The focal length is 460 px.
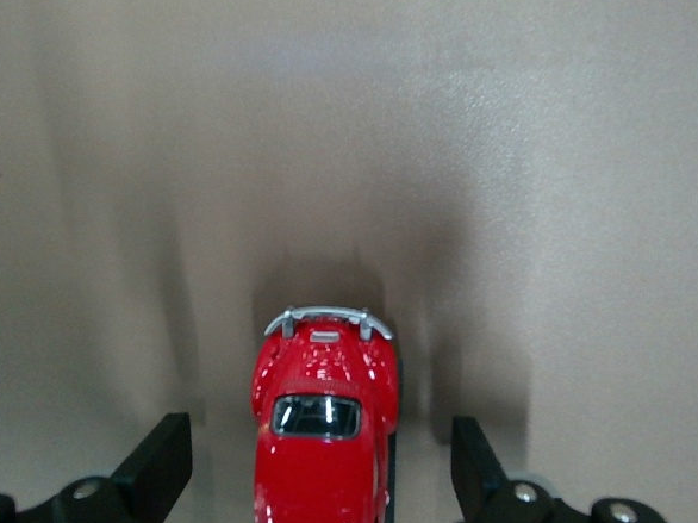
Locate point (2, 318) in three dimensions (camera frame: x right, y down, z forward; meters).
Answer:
(-0.121, 0.020, 0.161)

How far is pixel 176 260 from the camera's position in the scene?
0.495ft

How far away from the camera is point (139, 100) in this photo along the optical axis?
0.468ft

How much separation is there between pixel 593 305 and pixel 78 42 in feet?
0.584

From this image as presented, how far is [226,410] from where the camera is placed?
0.522 ft

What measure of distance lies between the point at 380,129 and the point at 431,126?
0.015 metres

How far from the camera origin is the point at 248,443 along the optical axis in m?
0.161

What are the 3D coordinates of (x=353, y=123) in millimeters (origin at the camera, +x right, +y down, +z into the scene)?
(1, -41, 138)

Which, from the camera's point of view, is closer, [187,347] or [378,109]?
[378,109]

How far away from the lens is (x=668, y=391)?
143 mm

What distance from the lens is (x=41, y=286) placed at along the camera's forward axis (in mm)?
157

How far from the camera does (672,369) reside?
0.141 meters

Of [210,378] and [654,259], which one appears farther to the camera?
[210,378]

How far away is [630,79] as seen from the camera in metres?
0.128

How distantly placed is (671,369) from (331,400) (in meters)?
0.108

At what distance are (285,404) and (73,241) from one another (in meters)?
0.093

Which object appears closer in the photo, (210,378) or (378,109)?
(378,109)

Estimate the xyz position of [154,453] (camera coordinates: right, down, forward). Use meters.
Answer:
(-0.053, 0.052, 0.125)

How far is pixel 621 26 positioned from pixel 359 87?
2.94 inches

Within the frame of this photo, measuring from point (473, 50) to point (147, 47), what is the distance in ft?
0.319

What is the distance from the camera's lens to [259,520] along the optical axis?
115 mm
